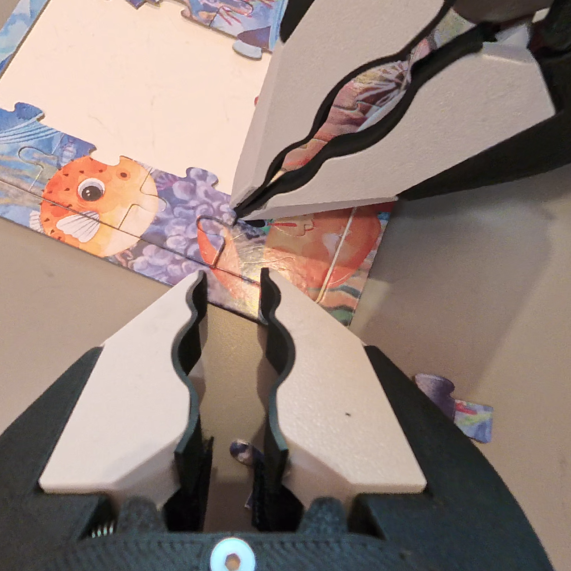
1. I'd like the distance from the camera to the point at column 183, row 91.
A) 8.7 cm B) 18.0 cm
B
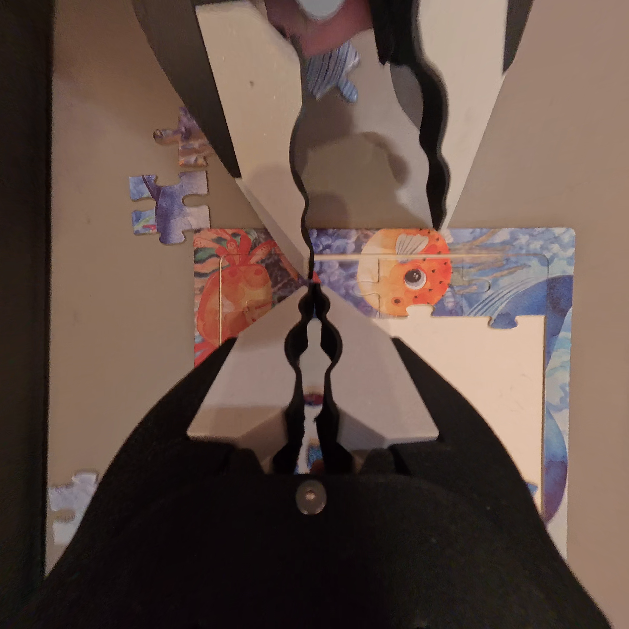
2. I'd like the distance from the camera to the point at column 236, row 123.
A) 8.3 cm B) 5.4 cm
A
